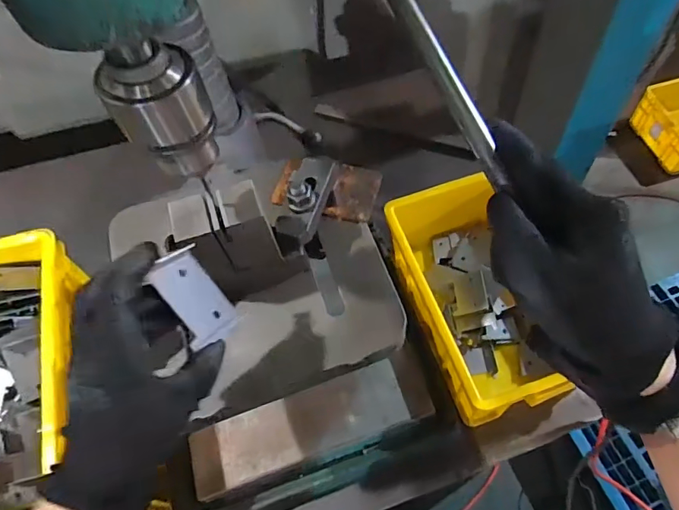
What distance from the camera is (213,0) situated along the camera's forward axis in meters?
1.129

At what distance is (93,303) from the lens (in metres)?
0.310

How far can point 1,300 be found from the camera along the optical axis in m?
0.591

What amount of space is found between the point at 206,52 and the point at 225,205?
0.720 ft

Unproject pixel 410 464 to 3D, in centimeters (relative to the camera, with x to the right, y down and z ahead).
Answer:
(9.7, 28.1, 61.3)

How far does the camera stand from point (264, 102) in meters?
0.995

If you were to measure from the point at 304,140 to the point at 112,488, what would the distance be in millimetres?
503

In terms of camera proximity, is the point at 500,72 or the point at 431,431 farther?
the point at 500,72

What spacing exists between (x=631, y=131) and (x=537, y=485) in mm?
1409

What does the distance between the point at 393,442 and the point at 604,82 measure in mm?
880

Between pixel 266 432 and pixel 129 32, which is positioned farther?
pixel 266 432

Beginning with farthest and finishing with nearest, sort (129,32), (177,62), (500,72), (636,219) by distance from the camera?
(636,219)
(500,72)
(177,62)
(129,32)

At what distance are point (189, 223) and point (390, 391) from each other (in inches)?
13.76

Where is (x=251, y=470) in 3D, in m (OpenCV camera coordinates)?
(-0.104, 0.263, 0.585)

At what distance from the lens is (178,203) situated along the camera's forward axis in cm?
40.7

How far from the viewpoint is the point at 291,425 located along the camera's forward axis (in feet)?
1.983

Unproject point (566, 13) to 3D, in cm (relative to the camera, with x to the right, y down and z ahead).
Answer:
(54.1, -57.3, 108.5)

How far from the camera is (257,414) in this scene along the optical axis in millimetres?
616

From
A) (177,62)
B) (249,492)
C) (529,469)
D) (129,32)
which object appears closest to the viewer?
(129,32)

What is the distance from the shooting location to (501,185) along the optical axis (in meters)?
0.239

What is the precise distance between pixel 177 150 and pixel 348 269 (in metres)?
0.205

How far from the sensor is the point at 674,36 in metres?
1.525

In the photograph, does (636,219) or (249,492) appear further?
(636,219)
